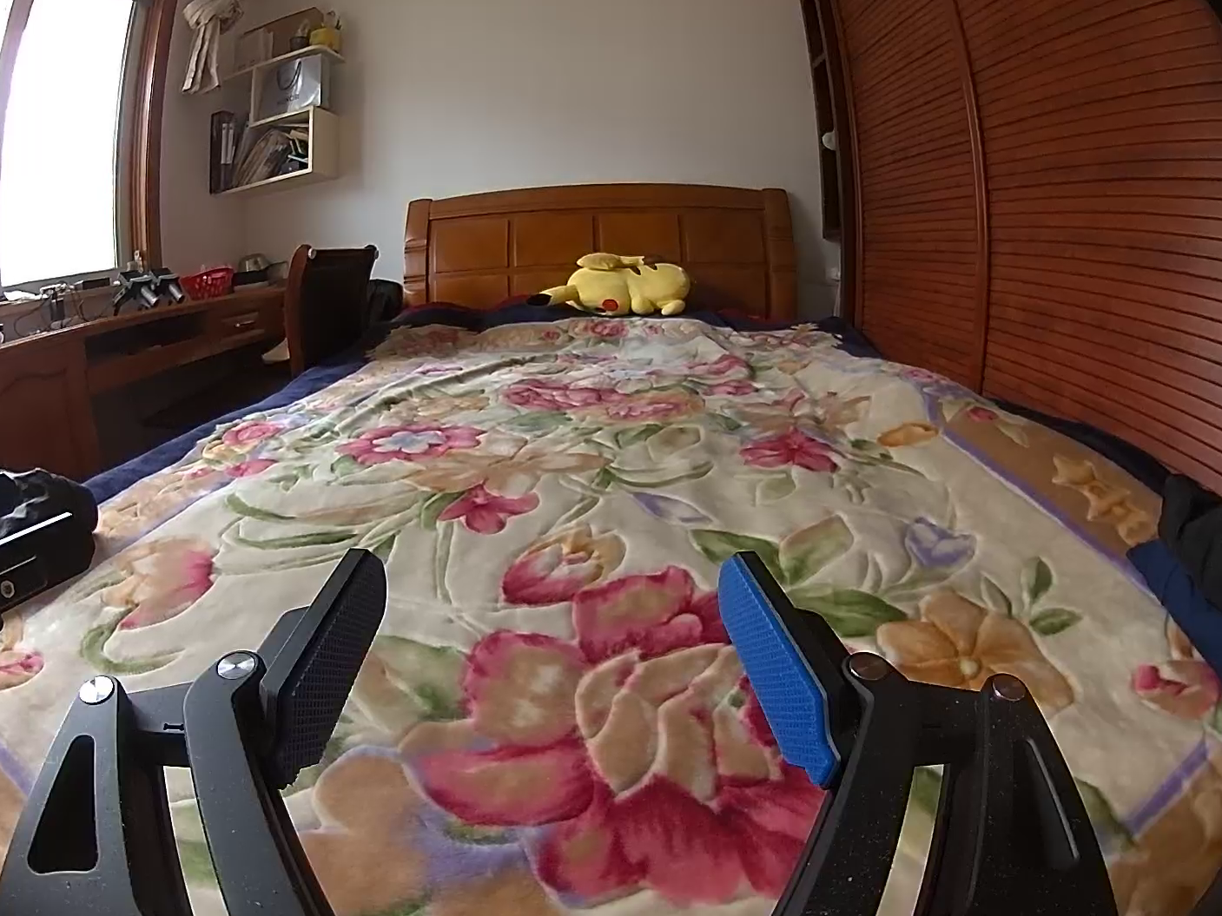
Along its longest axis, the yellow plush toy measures 0.4 meters.
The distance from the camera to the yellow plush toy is 1.6 meters.
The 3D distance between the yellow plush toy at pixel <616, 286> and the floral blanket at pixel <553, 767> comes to 1.5 meters.
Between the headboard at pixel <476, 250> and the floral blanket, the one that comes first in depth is the floral blanket.
